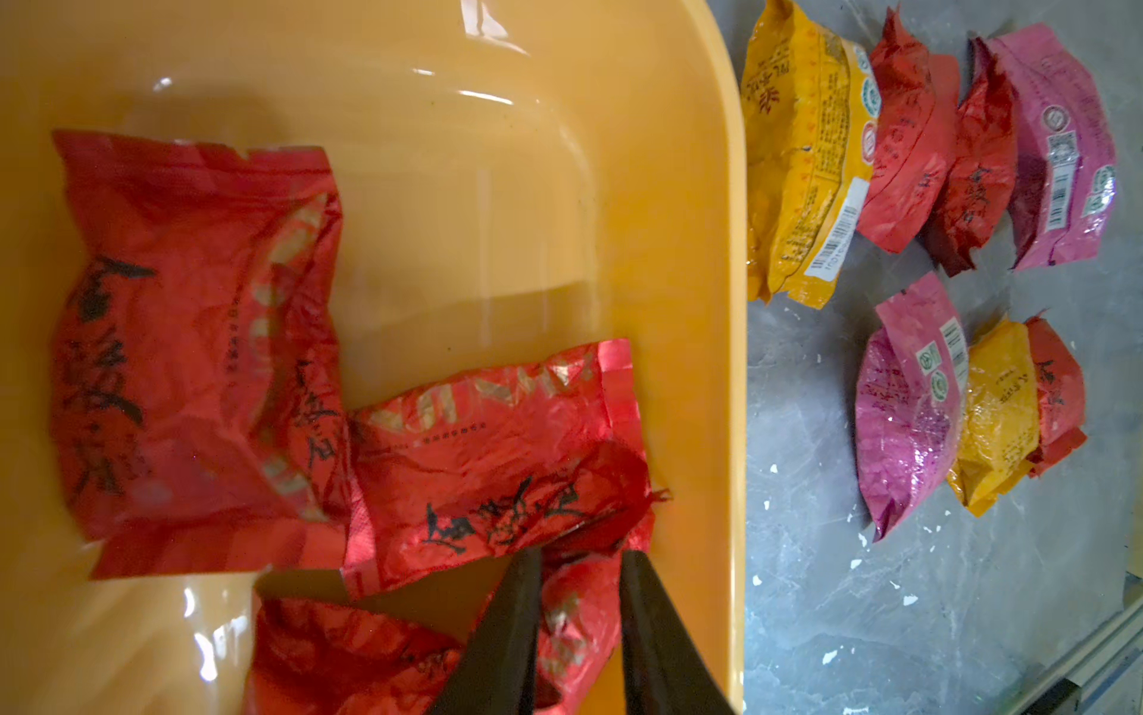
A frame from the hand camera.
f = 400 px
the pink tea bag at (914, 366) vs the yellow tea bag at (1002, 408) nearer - the pink tea bag
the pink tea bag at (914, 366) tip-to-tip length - 12.7 cm
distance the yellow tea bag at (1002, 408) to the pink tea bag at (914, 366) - 8.8 cm
